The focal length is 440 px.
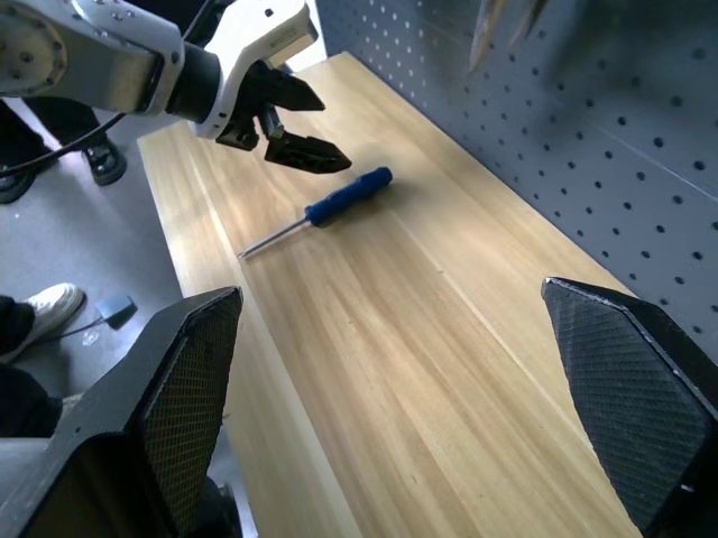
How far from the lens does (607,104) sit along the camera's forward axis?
25.9cm

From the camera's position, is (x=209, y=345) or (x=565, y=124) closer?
(x=209, y=345)

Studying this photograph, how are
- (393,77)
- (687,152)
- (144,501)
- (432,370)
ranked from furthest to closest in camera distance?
(393,77) > (432,370) > (687,152) > (144,501)

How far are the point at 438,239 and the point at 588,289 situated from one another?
0.281 m

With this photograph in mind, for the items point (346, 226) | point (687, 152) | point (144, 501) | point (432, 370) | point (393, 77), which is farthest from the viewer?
point (393, 77)

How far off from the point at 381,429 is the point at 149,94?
0.264 m

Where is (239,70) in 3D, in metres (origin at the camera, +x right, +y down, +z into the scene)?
(-0.076, -0.136, 0.300)

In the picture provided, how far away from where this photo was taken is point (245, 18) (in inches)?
11.63

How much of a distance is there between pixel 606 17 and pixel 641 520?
0.843 ft

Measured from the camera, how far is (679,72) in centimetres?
21.3

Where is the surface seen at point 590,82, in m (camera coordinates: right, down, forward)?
(0.143, -0.112, 0.262)

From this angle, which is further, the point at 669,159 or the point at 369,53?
the point at 369,53

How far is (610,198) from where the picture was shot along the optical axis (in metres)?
0.289

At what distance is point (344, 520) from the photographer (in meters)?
0.249

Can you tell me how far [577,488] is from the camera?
239mm

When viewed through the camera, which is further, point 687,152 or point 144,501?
point 687,152

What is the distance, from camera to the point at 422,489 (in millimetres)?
252

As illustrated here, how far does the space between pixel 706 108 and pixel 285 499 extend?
0.306 metres

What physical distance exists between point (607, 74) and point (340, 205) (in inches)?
8.85

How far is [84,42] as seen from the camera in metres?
0.243

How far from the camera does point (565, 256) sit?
33.2cm

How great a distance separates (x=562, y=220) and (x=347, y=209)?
7.15 inches

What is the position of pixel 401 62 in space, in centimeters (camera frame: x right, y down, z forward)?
(5.3, -22.2, 47.4)
